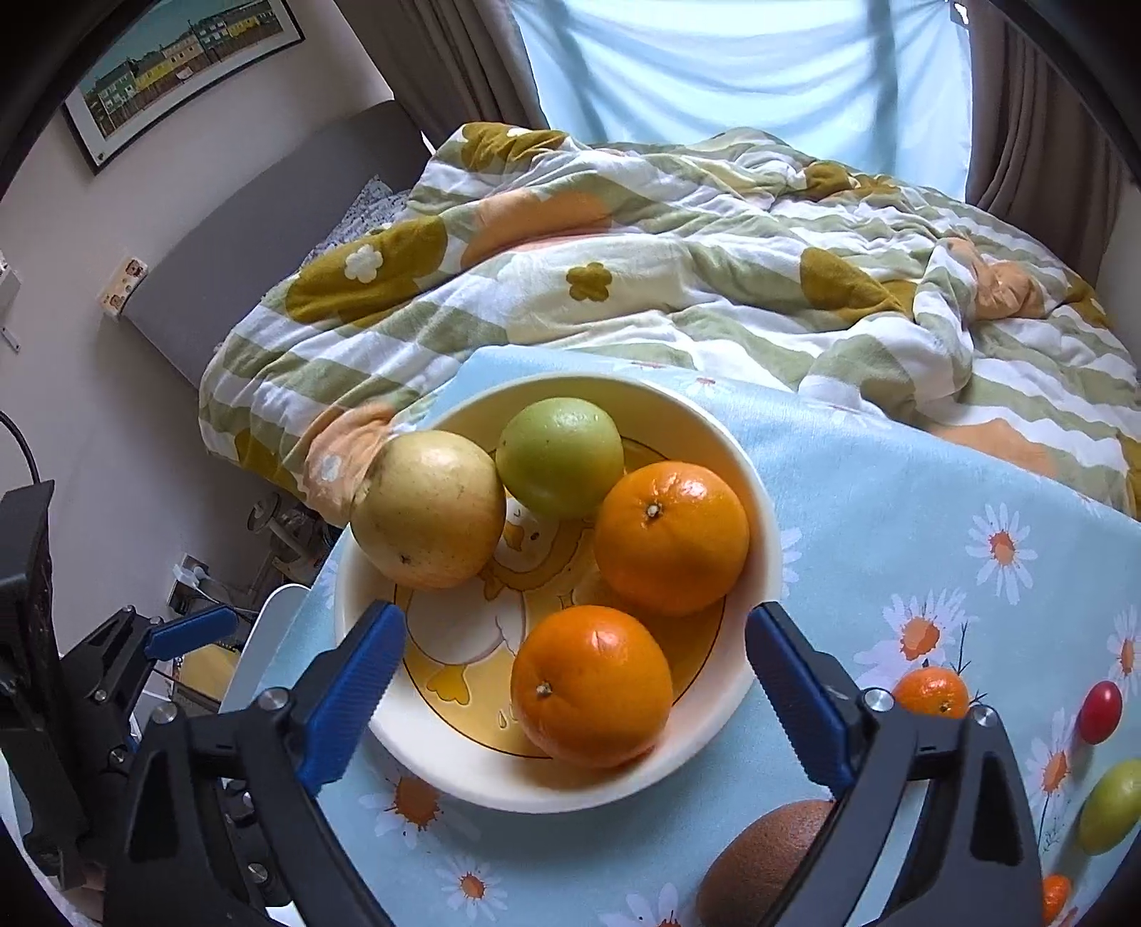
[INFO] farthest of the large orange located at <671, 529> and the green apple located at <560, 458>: the green apple
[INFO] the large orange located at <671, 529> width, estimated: 2.2in
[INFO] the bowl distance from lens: 6.7in
